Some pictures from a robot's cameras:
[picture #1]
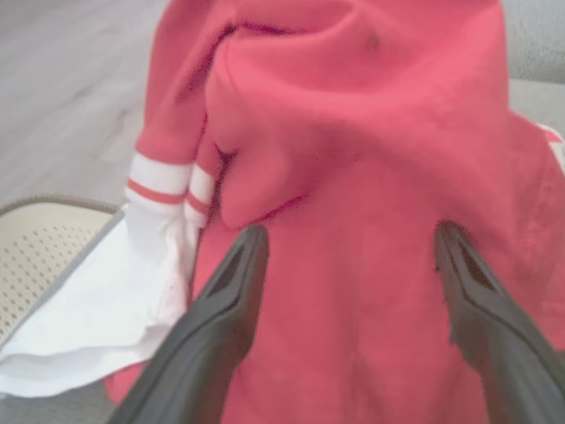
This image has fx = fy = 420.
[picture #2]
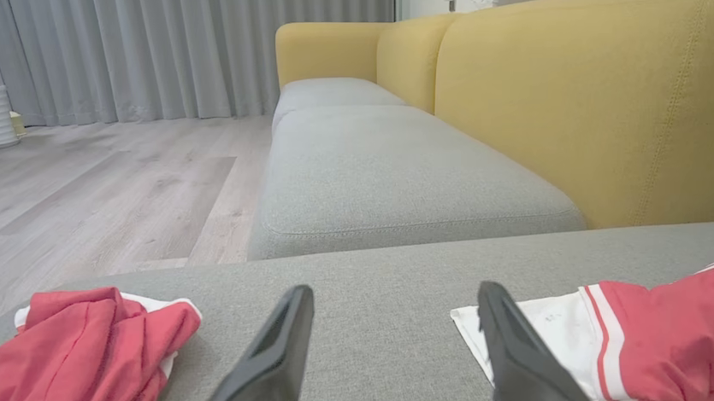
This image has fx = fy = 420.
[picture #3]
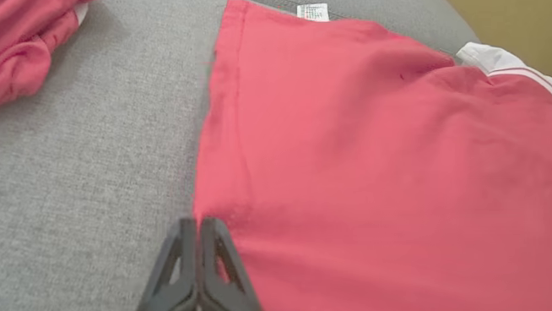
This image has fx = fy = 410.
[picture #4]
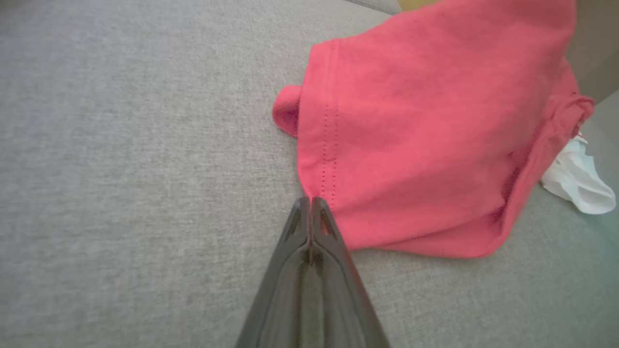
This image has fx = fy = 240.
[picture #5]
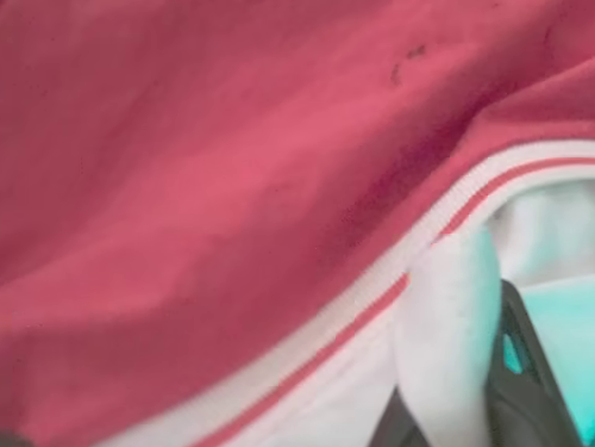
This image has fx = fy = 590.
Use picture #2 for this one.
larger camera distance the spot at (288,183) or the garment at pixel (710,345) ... the spot at (288,183)
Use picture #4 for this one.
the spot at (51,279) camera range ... 6.8 cm
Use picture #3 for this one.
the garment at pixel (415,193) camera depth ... 21.5 cm
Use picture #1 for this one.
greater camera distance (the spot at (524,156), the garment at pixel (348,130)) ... the spot at (524,156)
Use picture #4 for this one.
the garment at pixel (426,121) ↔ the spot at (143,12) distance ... 18.1 cm
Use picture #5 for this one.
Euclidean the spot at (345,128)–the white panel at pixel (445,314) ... 6.6 cm
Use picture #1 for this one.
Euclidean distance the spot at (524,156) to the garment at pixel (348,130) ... 7.1 cm
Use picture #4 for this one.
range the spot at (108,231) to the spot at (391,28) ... 15.4 cm
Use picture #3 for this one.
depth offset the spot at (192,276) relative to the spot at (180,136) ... -12.5 cm
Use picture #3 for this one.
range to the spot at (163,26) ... 28.6 cm
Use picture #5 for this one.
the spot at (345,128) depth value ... 13.6 cm
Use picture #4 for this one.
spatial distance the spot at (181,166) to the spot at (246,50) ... 9.7 cm
